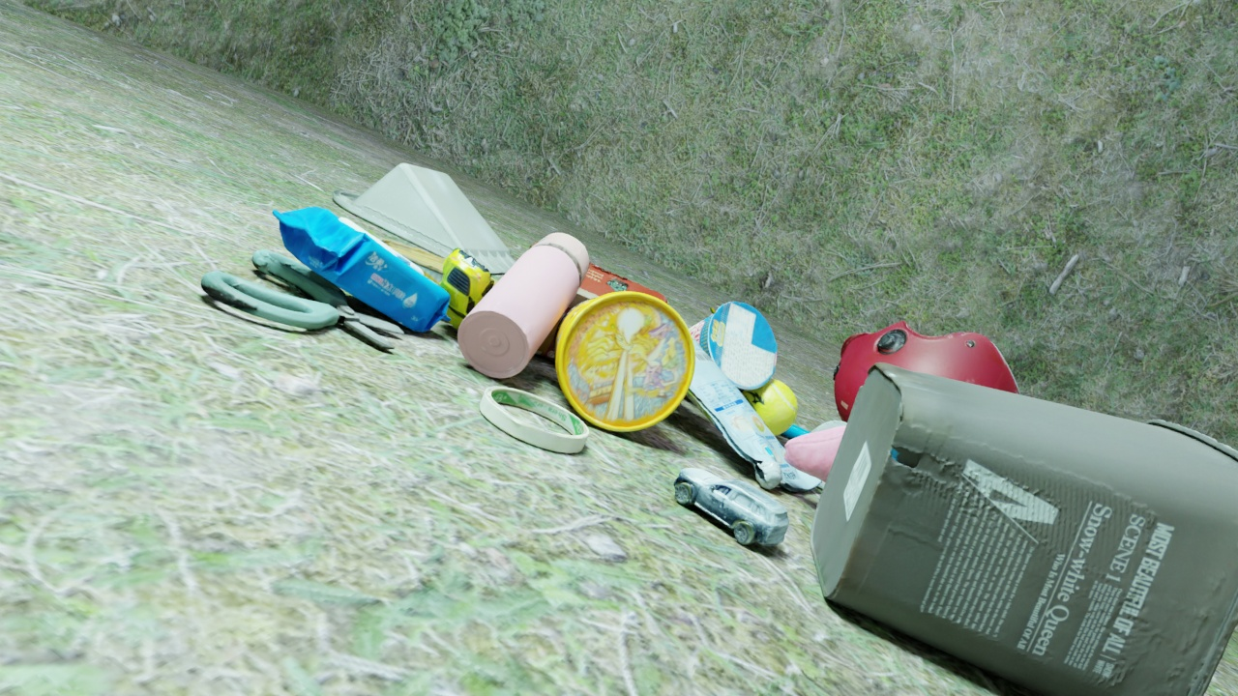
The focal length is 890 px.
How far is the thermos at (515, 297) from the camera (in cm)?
82.4
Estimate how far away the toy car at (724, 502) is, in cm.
64.6
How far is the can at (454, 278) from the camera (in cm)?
90.0
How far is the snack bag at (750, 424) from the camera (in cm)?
85.5
